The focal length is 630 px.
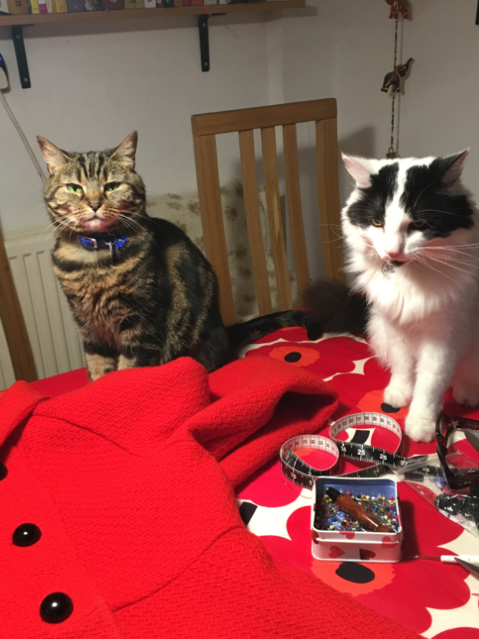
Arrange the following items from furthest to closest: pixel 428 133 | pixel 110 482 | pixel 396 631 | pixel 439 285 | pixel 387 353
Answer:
pixel 428 133 → pixel 387 353 → pixel 439 285 → pixel 110 482 → pixel 396 631

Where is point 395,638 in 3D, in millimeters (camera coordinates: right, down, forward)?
(150, 307, 601)

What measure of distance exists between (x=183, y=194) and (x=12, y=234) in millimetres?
599

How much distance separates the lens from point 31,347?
2014 mm

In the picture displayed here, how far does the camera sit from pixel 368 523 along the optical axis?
0.76 metres

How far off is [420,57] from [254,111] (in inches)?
25.8

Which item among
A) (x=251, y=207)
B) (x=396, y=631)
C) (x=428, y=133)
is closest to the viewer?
(x=396, y=631)

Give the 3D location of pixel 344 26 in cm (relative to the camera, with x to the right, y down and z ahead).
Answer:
(36, -102, 216)

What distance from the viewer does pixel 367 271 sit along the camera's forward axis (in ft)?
3.42

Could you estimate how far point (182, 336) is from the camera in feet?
4.46

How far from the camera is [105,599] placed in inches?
25.9

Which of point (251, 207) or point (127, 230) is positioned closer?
point (127, 230)

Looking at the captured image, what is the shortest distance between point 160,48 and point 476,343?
152 centimetres

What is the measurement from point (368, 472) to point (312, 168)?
1676 mm

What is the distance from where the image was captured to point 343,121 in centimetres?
231

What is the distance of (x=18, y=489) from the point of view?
0.82 meters

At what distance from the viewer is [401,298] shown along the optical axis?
3.22ft

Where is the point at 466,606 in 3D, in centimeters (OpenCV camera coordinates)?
(25, 32, 69)

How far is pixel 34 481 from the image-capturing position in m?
0.83

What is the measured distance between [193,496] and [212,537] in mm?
66

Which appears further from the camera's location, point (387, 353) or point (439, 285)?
point (387, 353)

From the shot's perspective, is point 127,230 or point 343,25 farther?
point 343,25

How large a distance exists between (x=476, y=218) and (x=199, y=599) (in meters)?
0.70
